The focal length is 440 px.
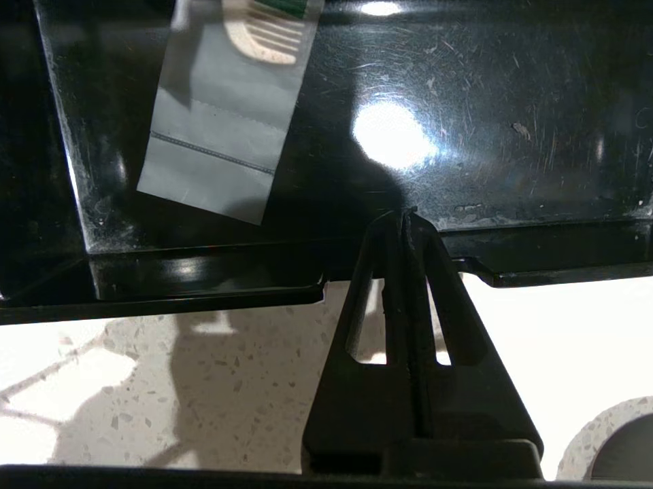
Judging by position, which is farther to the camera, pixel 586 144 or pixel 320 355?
pixel 320 355

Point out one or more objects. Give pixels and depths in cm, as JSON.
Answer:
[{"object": "drawer", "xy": [540, 149], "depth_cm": 14.3}]

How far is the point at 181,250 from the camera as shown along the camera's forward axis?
0.492 feet

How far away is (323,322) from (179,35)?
10.7 cm

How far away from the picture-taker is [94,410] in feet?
0.582

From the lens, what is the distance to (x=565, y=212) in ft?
0.490

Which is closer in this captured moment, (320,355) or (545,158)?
(545,158)

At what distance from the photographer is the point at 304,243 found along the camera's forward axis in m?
0.151

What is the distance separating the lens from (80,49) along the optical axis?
13.2 centimetres

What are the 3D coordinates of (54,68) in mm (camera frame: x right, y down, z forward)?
(-78, -51, 134)

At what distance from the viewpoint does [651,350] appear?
178 mm

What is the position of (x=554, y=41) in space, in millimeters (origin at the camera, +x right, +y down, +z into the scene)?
(71, -64, 132)

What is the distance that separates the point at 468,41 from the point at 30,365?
0.191 m

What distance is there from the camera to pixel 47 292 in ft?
0.409

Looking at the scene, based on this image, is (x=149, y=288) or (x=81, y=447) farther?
(x=81, y=447)

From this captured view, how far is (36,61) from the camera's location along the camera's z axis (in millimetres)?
130

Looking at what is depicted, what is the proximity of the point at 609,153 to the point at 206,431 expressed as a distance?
0.184 meters

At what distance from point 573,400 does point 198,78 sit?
0.632ft
